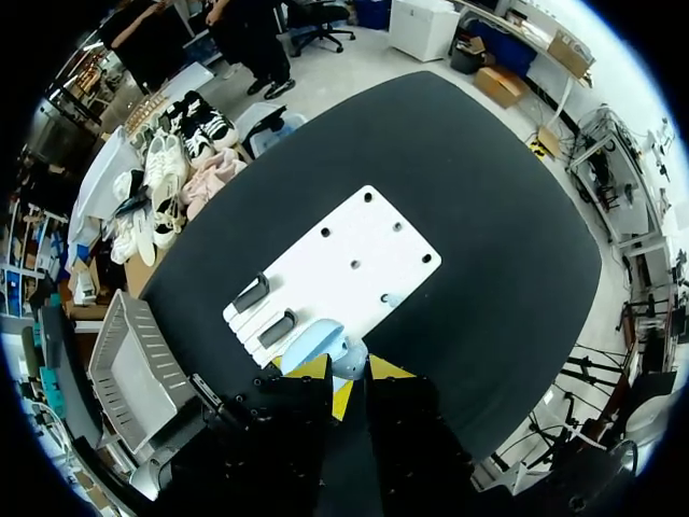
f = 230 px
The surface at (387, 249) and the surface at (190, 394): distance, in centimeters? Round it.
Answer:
41 centimetres
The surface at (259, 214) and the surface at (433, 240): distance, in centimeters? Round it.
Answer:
27 centimetres
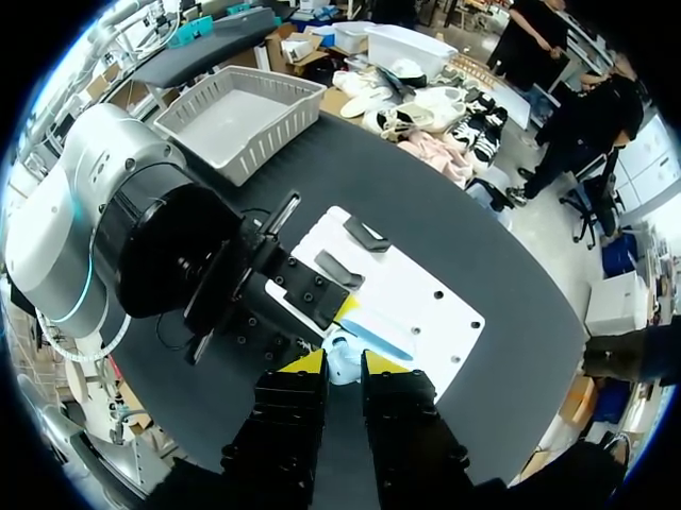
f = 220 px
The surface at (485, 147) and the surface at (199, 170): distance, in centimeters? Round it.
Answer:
88 centimetres
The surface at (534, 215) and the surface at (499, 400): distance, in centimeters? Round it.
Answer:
170 centimetres
